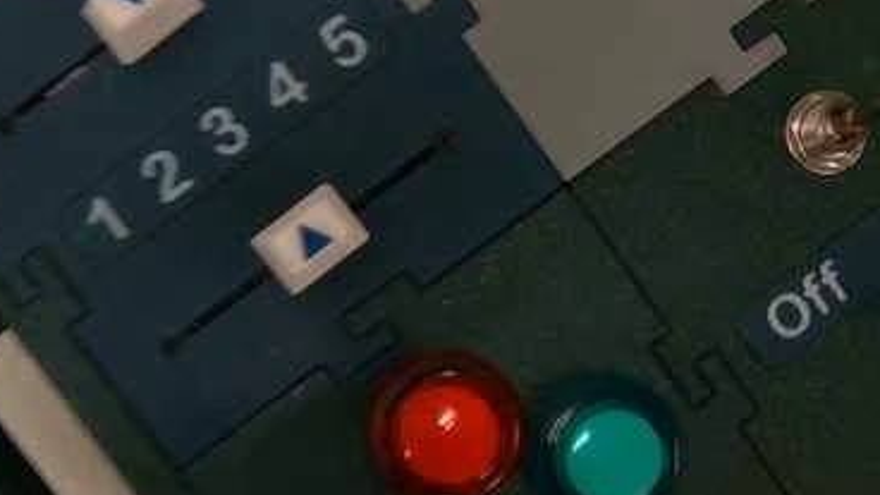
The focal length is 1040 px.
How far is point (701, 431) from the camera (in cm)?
21.5
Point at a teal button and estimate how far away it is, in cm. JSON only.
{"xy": [608, 445], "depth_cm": 20.5}
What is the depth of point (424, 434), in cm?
20.4
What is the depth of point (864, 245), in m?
0.213
